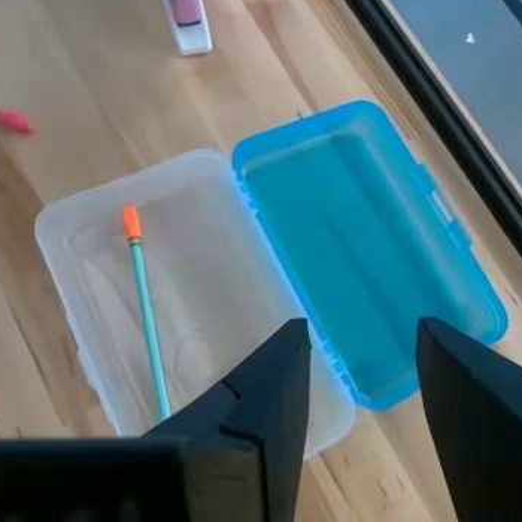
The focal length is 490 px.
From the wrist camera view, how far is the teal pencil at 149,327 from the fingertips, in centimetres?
The straight-line distance between the gripper tips and the teal pencil at 149,327 is 25.1 cm.

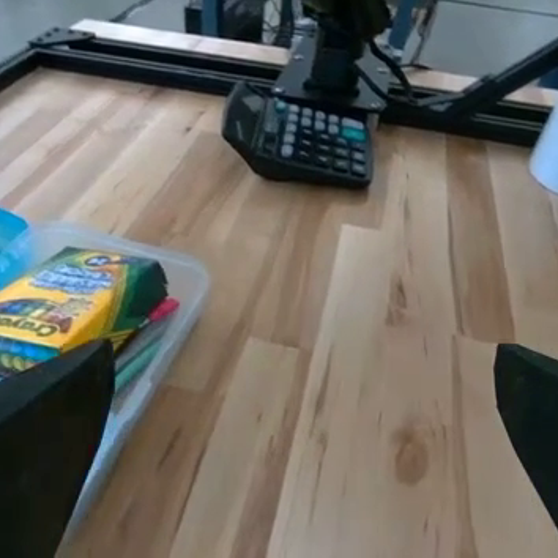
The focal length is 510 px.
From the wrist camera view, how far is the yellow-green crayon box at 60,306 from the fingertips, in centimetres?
The straight-line distance between the gripper tips and the yellow-green crayon box at 60,306 is 20.6 cm.

